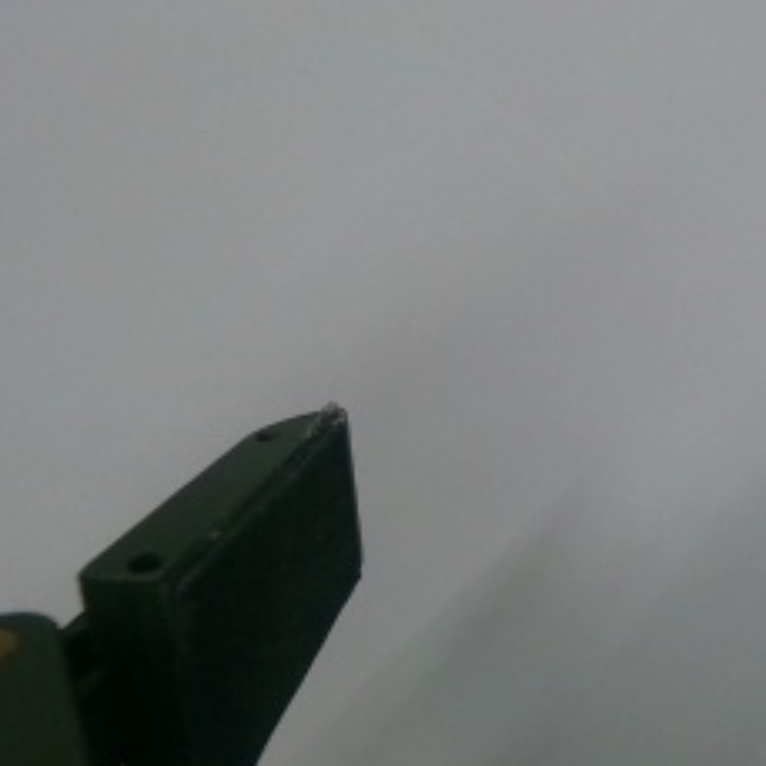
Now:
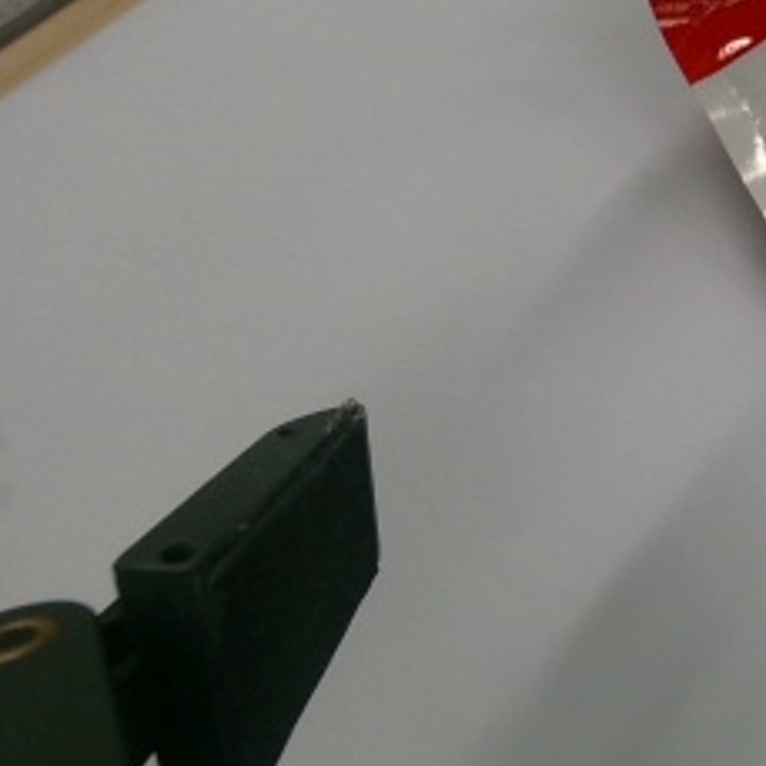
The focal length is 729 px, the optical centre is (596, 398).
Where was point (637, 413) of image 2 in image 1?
[667, 212]
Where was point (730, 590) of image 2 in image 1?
[763, 380]
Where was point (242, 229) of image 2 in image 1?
[247, 37]
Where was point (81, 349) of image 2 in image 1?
[63, 144]
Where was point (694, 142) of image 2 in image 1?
out of view
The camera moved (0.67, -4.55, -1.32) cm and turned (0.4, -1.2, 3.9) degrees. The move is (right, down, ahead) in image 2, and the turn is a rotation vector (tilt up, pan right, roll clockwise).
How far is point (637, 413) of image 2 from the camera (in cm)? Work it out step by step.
Match in image 1: (667, 212)
Lens distortion: small
With the camera's turn undone = (667, 212) rotated by (-0.4, 1.2, -3.9) degrees = (670, 212)
Disparity in y = 212 − 413 = -201 px
Pixels from centre = 212 − 398 = -186 px
Depth = (focal length × move down − pixels from centre × move ahead) / disparity = (729 × (-4.55) − (-186) × (-1.32)) / (-201) = (-3316.95 − 245.52) / (-201) = -3562.47 / (-201) = 17.7 cm
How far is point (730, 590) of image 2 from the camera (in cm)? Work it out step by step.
Match in image 1: (763, 380)
Lens distortion: small
With the camera's turn undone = (763, 380) rotated by (-0.4, 1.2, -3.9) degrees = (778, 373)
Disparity in y = 373 − 590 = -217 px
Pixels from centre = 373 − 398 = -25 px
Depth = (focal length × move down − pixels from centre × move ahead) / disparity = (729 × (-4.55) − (-25) × (-1.32)) / (-217) = (-3316.95 − 33) / (-217) = -3349.95 / (-217) = 15.4 cm
